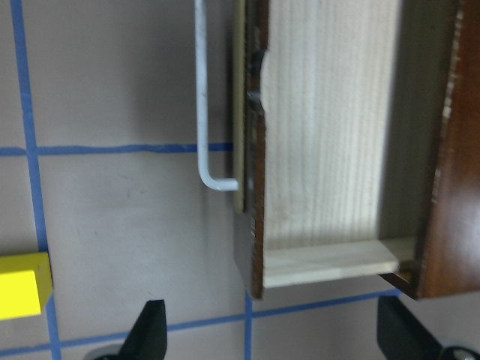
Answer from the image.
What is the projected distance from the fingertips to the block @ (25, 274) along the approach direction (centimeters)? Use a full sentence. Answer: The forward distance from the fingertips along the tool axis to the block @ (25, 274) is 17.8 centimeters.
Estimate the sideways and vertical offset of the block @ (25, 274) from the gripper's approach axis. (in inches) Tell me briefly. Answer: Move 9.0 inches left and 2.2 inches down.
